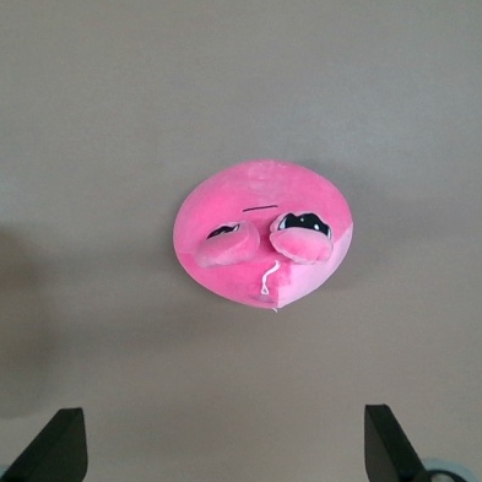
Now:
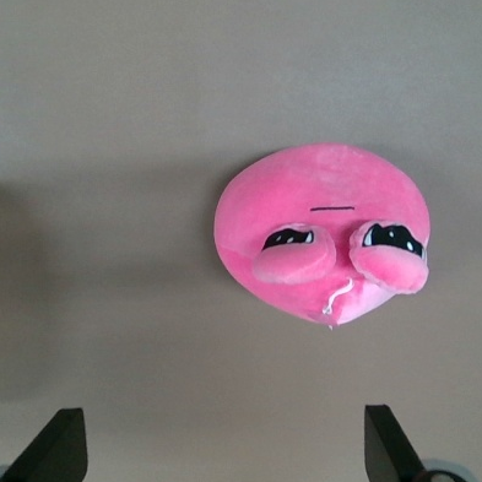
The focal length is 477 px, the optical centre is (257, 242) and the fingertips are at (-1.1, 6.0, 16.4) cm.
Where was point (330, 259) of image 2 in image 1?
[252, 242]
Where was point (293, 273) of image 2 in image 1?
[222, 254]
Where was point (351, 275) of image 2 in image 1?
[278, 258]
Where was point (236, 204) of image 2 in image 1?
[186, 215]
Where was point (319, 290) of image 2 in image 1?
[255, 274]
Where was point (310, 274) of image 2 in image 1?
[236, 254]
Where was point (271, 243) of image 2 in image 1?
[210, 237]
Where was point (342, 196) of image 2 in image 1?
[268, 198]
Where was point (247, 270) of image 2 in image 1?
[198, 267]
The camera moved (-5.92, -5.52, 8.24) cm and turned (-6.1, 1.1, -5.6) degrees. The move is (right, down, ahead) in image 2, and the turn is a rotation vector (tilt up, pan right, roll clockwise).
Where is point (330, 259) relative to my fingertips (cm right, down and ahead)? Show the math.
Match in image 1: (252, 242)
Lens distortion: small
With the camera's turn undone = (252, 242) rotated by (6.1, -1.1, 5.6) degrees = (245, 190)
Shift in x = 245 - 330 = -85 px
Pixels from centre = 245 - 257 = -12 px
Depth = (focal length · move right - pixels from centre · move ahead) / shift = (477 · (-5.92) - (-12) · 8.24) / (-85) = (-2823.84 - (-98.88)) / (-85) = -2724.96 / (-85) = 32.1 cm
Right of the camera = (x - centre x) · depth / focal length = (330 - 257) · 32.1 / 477 = 4.9 cm
Down from the camera = (y - centre y) · depth / focal length = (259 - 242) · 32.1 / 477 = 1.1 cm
Offset = (right, down, depth) - fingertips = (4.9, 1.1, 32.1) - (-1.1, 6.0, 16.4) = (6.0, -4.9, 15.7) cm
Between the fingers? no
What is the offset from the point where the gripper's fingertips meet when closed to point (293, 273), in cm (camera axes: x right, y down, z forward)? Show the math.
Match in image 1: (222, 254)
Lens distortion: small
With the camera's turn undone = (222, 254) rotated by (6.1, -1.1, 5.6) degrees = (214, 199)
Shift in x = 214 - 293 = -79 px
Pixels from centre = 214 - 257 = -43 px
Depth = (focal length · move right - pixels from centre · move ahead) / shift = (477 · (-5.92) - (-43) · 8.24) / (-79) = (-2823.84 - (-354.32)) / (-79) = -2469.52 / (-79) = 31.3 cm
Right of the camera = (x - centre x) · depth / focal length = (293 - 257) · 31.3 / 477 = 2.4 cm
Down from the camera = (y - centre y) · depth / focal length = (273 - 242) · 31.3 / 477 = 2.0 cm
Offset = (right, down, depth) - fingertips = (2.4, 2.0, 31.3) - (-1.1, 6.0, 16.4) = (3.5, -4.0, 14.9) cm
Between the fingers? no
